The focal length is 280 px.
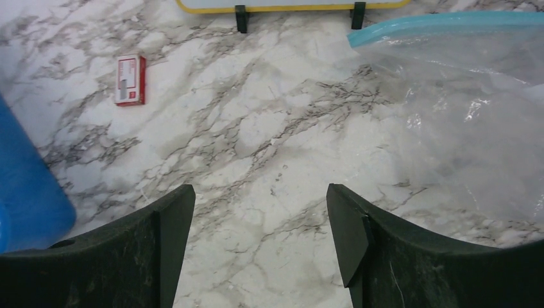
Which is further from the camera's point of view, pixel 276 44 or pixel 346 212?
pixel 276 44

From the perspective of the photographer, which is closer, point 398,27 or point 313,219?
point 398,27

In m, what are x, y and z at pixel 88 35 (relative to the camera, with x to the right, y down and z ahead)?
(-0.284, -0.184, 0.420)

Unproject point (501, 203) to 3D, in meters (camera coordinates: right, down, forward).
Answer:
(0.262, 0.055, 0.317)

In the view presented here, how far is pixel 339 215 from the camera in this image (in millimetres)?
130

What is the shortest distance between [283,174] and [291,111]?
8.2cm

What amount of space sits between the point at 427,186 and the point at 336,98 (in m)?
0.153

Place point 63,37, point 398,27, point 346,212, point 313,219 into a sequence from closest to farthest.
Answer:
point 346,212
point 398,27
point 313,219
point 63,37

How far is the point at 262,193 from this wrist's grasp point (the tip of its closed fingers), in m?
0.212

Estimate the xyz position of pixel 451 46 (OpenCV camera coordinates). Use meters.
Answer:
(0.220, -0.136, 0.341)

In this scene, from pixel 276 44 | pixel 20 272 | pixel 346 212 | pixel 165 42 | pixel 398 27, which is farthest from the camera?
pixel 165 42

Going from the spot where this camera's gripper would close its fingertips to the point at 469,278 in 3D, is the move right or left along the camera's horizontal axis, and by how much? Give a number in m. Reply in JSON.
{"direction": "right", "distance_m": 0.042}

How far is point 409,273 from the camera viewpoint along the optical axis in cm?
6.5

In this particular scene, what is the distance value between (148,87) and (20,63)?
0.229 m

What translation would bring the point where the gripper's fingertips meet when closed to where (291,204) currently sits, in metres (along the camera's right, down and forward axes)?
(0.029, 0.043, 0.203)

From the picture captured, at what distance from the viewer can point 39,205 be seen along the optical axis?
0.338m

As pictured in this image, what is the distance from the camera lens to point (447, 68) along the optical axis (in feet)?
1.113

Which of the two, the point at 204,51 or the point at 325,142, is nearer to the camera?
the point at 325,142

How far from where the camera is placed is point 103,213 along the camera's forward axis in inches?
15.30

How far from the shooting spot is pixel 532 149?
317 millimetres

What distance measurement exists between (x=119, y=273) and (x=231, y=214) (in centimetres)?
29.0

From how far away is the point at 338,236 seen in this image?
13.0 cm

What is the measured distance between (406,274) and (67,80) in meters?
0.513

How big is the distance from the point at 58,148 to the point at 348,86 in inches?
16.77

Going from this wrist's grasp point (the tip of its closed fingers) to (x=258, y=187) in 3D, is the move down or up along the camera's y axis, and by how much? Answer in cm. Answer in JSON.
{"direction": "down", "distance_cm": 2.3}

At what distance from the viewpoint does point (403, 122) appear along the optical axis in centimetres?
34.1

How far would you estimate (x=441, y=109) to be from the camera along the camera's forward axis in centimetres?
33.6
